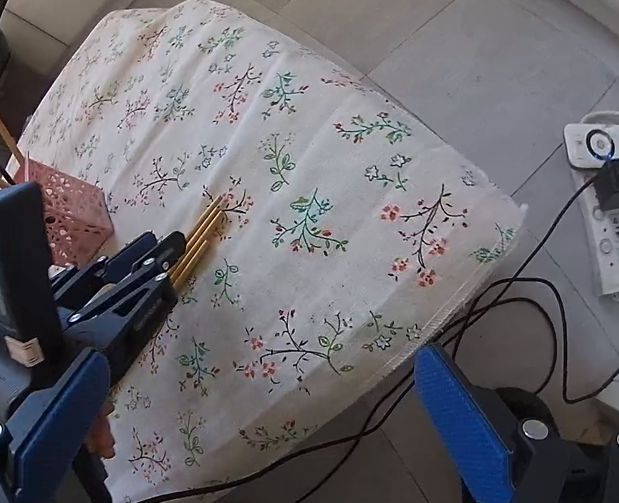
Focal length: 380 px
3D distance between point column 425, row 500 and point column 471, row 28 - 68.1 centimetres
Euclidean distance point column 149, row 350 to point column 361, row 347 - 17.8 centimetres
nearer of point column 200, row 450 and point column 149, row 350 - Point column 200, row 450
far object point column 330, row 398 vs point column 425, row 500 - Point column 425, row 500
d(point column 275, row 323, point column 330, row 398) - 6.0 centimetres
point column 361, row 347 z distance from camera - 21.6 centimetres
